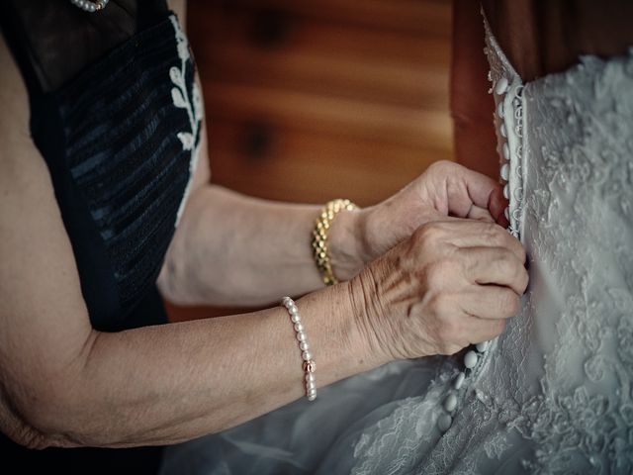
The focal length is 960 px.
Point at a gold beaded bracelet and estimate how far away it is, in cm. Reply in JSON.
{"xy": [322, 237], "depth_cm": 70.9}
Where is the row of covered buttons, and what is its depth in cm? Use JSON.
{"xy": [479, 346], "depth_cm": 61.2}
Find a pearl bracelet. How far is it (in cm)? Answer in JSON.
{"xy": [303, 347], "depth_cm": 58.0}
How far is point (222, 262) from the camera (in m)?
0.76
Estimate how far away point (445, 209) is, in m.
0.64
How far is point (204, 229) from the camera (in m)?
0.75
